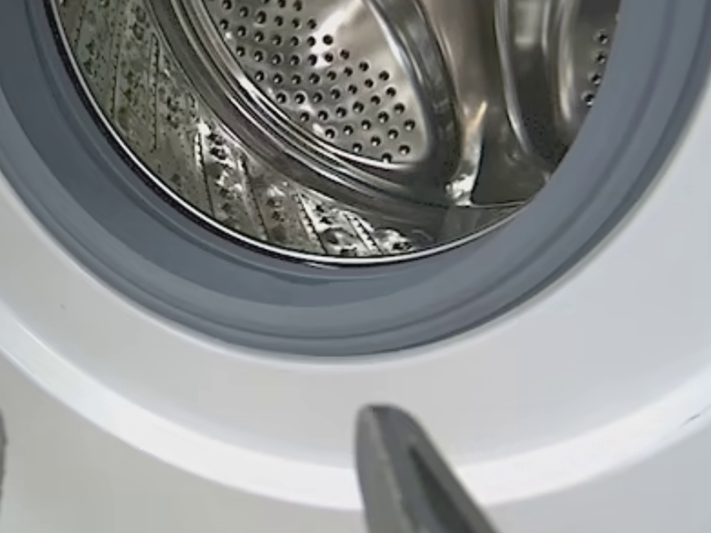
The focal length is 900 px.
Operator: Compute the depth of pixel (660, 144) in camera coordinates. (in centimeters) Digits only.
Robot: 36.4
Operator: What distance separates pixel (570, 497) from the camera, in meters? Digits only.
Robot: 0.418
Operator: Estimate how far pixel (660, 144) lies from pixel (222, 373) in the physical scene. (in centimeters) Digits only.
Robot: 23.3
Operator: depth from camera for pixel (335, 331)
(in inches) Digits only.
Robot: 17.5
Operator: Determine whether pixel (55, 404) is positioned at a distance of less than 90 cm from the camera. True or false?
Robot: True
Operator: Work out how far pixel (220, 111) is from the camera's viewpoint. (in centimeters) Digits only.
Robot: 80.4
